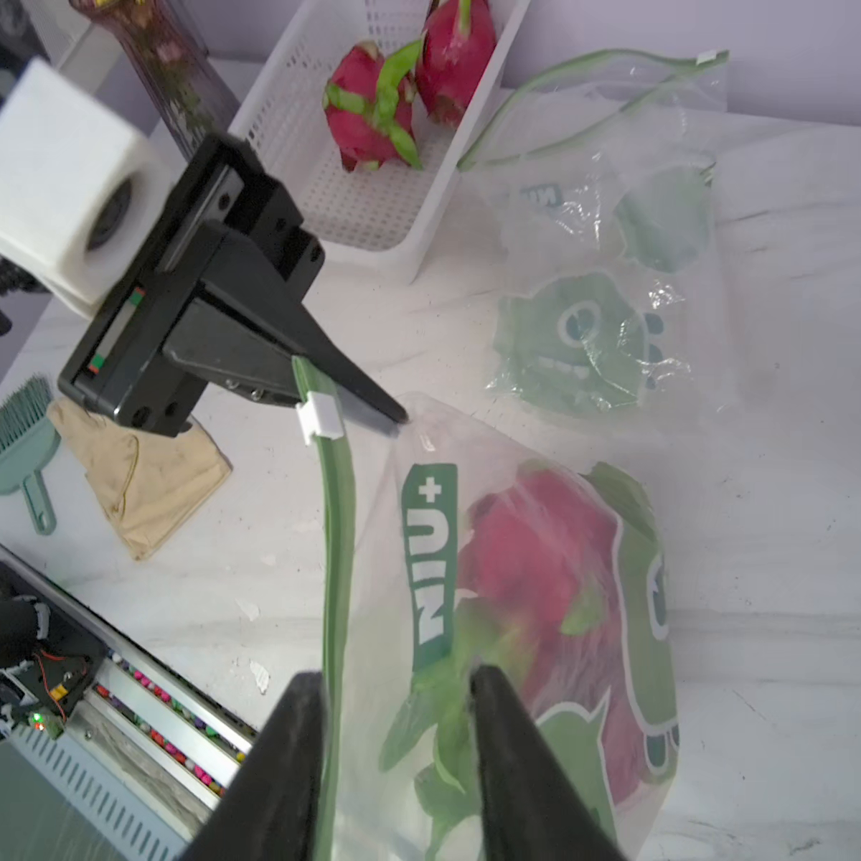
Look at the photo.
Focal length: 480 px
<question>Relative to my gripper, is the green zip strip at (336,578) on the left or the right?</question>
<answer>Left</answer>
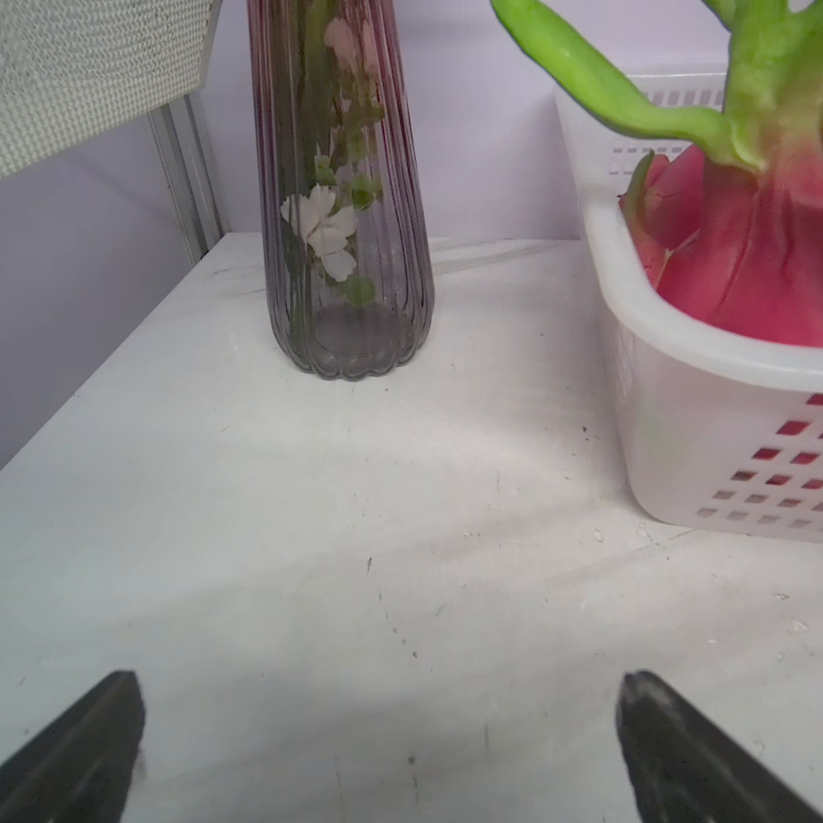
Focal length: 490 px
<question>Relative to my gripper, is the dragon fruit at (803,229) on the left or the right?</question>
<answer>Right</answer>
